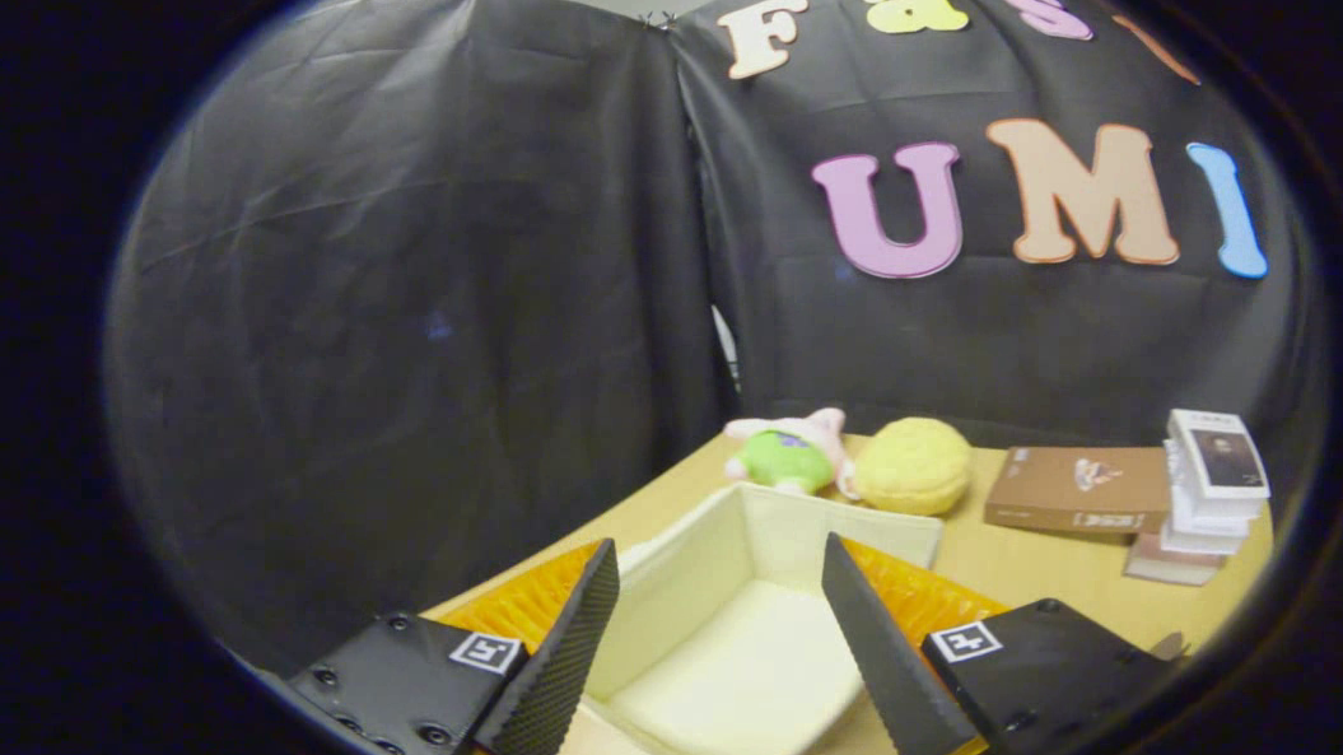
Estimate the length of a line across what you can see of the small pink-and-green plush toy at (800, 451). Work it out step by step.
True size ~ 15.9 cm
Edge pixels: (740, 451), (845, 451)
Apparent size = 845 - 740 = 105 px
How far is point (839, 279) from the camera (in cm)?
86.9
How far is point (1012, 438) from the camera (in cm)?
70.7
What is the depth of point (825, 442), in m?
0.604
